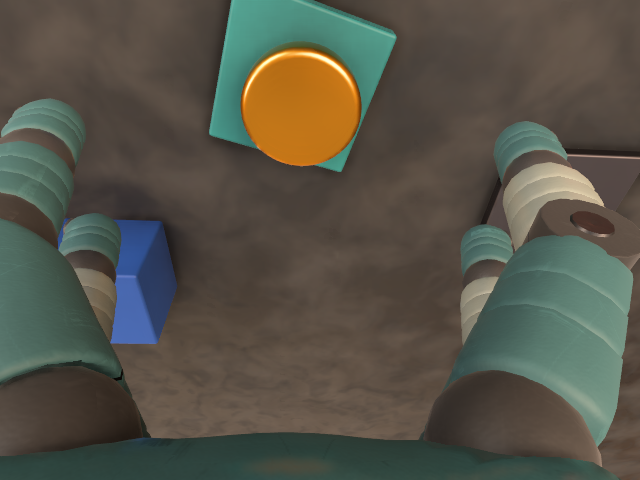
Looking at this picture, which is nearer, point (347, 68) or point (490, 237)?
point (490, 237)

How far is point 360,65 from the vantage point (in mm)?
219

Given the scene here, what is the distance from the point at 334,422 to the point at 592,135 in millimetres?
411

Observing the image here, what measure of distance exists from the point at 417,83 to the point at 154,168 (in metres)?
0.178

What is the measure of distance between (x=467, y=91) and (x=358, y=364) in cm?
28.8

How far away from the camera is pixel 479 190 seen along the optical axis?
0.289m

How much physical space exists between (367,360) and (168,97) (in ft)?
1.014

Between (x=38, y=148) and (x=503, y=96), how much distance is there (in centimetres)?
24.5

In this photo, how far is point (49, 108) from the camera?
0.335 feet

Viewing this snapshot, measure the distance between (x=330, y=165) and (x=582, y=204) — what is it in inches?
7.43

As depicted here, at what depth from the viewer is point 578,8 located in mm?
217

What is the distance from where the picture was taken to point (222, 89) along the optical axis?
0.738 feet

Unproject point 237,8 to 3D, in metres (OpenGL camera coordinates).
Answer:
(-0.041, 0.115, -0.200)

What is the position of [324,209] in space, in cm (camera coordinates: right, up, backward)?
(0.3, 2.2, -29.6)

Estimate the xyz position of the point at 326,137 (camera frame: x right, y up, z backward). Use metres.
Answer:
(0.003, 0.052, -0.204)

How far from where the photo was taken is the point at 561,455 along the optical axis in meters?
0.041

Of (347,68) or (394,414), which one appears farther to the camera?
(394,414)

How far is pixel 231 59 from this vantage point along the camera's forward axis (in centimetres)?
21.5

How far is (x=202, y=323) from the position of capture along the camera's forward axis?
0.373 m

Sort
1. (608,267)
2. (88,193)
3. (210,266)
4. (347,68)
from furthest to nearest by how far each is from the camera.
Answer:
(210,266) > (88,193) > (347,68) > (608,267)

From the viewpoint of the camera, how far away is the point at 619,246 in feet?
0.224

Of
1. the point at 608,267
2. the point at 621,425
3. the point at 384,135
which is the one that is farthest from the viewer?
the point at 621,425

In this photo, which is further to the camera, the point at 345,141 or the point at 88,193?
the point at 88,193
